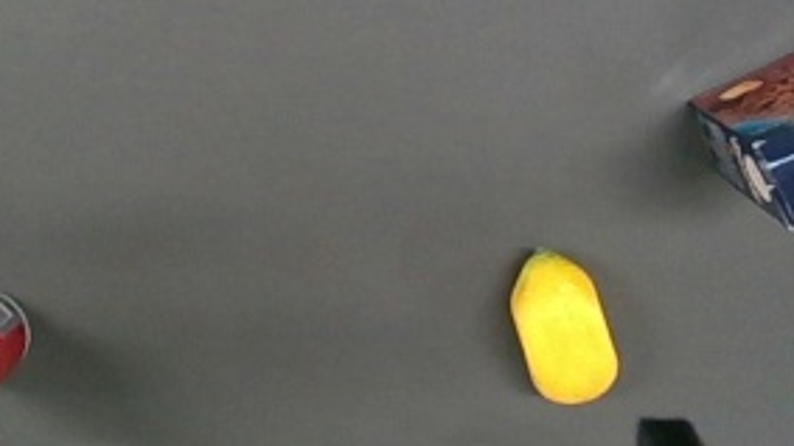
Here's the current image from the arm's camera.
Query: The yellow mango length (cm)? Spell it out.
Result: eight centimetres
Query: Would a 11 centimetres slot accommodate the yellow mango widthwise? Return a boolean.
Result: true
